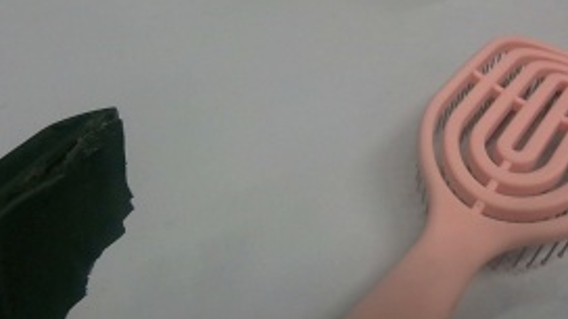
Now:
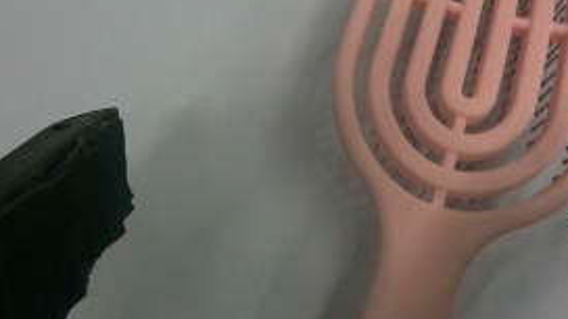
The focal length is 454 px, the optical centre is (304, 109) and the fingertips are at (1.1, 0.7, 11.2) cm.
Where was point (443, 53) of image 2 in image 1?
[504, 125]
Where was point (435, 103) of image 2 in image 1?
[490, 149]
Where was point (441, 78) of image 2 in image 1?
[498, 136]
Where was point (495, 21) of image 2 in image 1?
[547, 115]
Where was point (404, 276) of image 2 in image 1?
[430, 256]
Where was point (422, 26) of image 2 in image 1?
[493, 103]
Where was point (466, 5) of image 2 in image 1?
[528, 102]
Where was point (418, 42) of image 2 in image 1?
[487, 111]
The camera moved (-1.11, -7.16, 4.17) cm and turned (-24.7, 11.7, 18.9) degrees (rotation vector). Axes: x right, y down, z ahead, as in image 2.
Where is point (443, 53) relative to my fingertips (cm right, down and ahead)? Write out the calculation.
Same point in image 1: (504, 125)
Lens distortion: small
With the camera's turn undone = (504, 125) rotated by (24.7, -11.7, -18.9) degrees = (378, -128)
Shift in y = -128 - 53 = -181 px
Pixels from centre = -128 - 109 = -237 px
Depth = (focal length * move down - pixels from centre * move ahead) / shift = (454 * (-7.16) - (-237) * 4.17) / (-181) = (-3250.64 - (-988.29)) / (-181) = -2262.35 / (-181) = 12.5 cm
Right of the camera = (x - centre x) * depth / focal length = (443 - 304) * 12.5 / 454 = 3.8 cm
Down from the camera = (y - centre y) * depth / focal length = (53 - 109) * 12.5 / 454 = -1.5 cm
From the fingertips = (right, down, depth) - fingertips = (3.8, -1.5, 12.5) - (1.1, 0.7, 11.2) = (2.7, -2.2, 1.3) cm
Would closing now pinch that exact spot? no
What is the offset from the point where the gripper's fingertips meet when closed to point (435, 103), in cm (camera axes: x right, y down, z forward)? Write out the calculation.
Same point in image 1: (490, 149)
Lens distortion: small
With the camera's turn undone = (490, 149) rotated by (24.7, -11.7, -18.9) degrees = (370, -97)
Shift in y = -97 - 103 = -200 px
Pixels from centre = -97 - 109 = -206 px
Depth = (focal length * move down - pixels from centre * move ahead) / shift = (454 * (-7.16) - (-206) * 4.17) / (-200) = (-3250.64 - (-859.02)) / (-200) = -2391.62 / (-200) = 12.0 cm
Right of the camera = (x - centre x) * depth / focal length = (435 - 304) * 12.0 / 454 = 3.5 cm
Down from the camera = (y - centre y) * depth / focal length = (103 - 109) * 12.0 / 454 = -0.2 cm
From the fingertips = (right, down, depth) - fingertips = (3.5, -0.2, 12.0) - (1.1, 0.7, 11.2) = (2.4, -0.9, 0.8) cm
Would closing now pinch that exact spot? maybe
